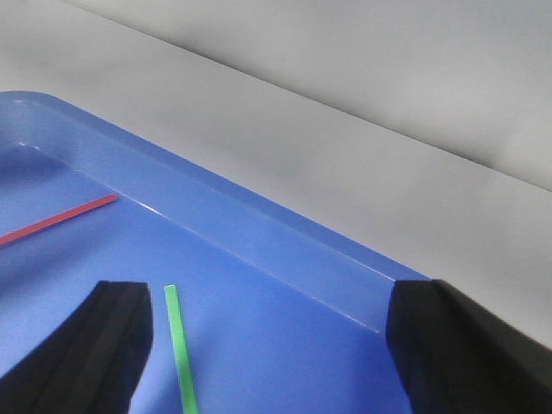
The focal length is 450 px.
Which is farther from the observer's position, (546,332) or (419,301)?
(546,332)

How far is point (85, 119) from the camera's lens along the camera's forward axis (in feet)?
0.941

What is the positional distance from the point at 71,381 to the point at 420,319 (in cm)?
6.6

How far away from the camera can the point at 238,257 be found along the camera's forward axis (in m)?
0.258

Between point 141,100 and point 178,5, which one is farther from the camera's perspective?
point 178,5

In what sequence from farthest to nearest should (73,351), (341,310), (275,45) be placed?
(275,45) → (341,310) → (73,351)

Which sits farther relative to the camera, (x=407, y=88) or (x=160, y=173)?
(x=407, y=88)

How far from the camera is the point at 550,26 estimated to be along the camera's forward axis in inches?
11.61

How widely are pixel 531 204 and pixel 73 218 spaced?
1.072 ft

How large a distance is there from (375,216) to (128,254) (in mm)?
164

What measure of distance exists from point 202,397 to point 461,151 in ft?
0.917

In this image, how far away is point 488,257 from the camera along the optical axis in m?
0.301

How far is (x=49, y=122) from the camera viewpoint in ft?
0.946

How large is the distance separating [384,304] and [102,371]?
0.174 m

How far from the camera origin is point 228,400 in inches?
7.92

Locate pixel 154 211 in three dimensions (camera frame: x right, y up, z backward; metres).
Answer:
(-0.074, -0.003, -0.277)

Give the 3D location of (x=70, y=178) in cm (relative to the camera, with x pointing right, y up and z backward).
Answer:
(-13.1, 1.8, -29.0)

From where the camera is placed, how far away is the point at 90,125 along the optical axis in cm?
28.1

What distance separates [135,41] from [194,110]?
139 millimetres

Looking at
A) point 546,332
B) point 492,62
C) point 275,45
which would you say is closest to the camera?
point 546,332

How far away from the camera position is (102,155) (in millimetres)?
281

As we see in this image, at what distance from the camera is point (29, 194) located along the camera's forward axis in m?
0.277

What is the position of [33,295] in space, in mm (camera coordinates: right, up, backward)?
(-120, -44, -226)
